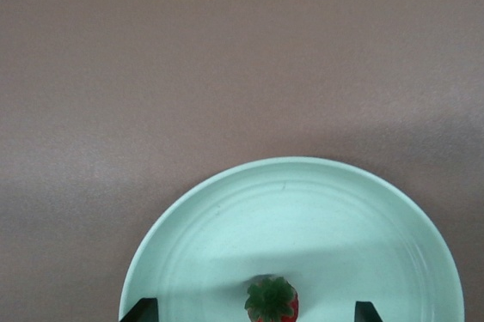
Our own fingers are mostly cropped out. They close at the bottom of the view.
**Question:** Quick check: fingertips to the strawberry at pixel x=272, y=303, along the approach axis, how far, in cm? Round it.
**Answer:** 2cm

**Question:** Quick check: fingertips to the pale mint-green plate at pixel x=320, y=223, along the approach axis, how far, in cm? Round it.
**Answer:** 5cm

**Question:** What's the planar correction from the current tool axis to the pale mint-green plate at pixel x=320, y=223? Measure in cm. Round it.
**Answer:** 4cm right and 4cm up

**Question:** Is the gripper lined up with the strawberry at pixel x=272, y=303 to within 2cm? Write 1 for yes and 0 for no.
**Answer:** 1

